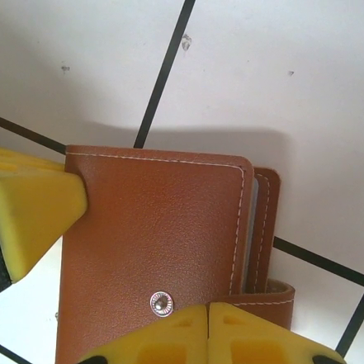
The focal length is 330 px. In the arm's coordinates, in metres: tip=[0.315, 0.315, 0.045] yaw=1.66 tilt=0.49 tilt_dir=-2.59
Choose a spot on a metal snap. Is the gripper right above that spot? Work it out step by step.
Metal snap: at (160, 302)
Spot straight below the gripper: (227, 288)
Error right in the image ~ -0.020 m
Error up in the image ~ 0.001 m
Image right, in the arm's axes = (cos(yaw), sin(yaw)) = (cos(1.66), sin(1.66)) = (-0.089, 0.996)
Image up, in the arm's axes = (-sin(yaw), cos(yaw)) = (-0.996, -0.089)
Move = error right * image right + error up * image up = -0.020 * (-0.089, 0.996) + 0.001 * (-0.996, -0.089) = (0.001, -0.020) m
Target = tip + move = (0.315, 0.315) + (0.001, -0.020) = (0.316, 0.295) m
Distance to move = sqrt(0.001**2 + (-0.020)**2) = 0.02002 m
Lined up (within 0.02 m)? 0.02002 >= 0.02, so no
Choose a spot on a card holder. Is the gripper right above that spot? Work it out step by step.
Card holder: at (152, 239)
Spot straight below the gripper: (227, 288)
Error right in the image ~ -0.022 m
Error up in the image ~ 0.022 m
Image right, in the arm's axes = (cos(yaw), sin(yaw)) = (cos(1.66), sin(1.66)) = (-0.089, 0.996)
Image up, in the arm's axes = (-sin(yaw), cos(yaw)) = (-0.996, -0.089)
Move = error right * image right + error up * image up = -0.022 * (-0.089, 0.996) + 0.022 * (-0.996, -0.089) = (-0.020, -0.024) m
Target = tip + move = (0.315, 0.315) + (-0.020, -0.024) = (0.295, 0.291) m
Distance to move = sqrt((-0.020)**2 + (-0.024)**2) = 0.031 m
Lined up (within 0.02 m)? 0.031 >= 0.02, so no
